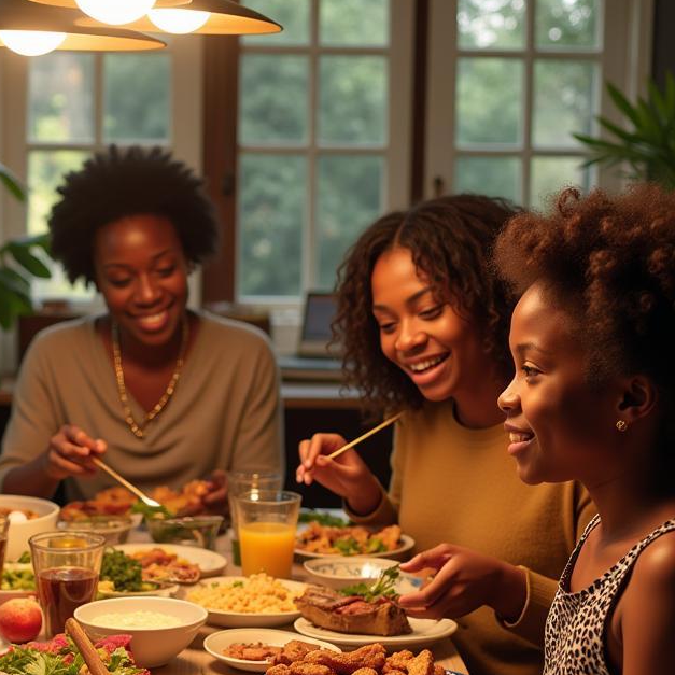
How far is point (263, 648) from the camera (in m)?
2.045
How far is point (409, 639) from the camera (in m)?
2.035
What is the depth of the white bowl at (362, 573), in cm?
243.8
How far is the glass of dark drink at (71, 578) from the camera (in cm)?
206.6
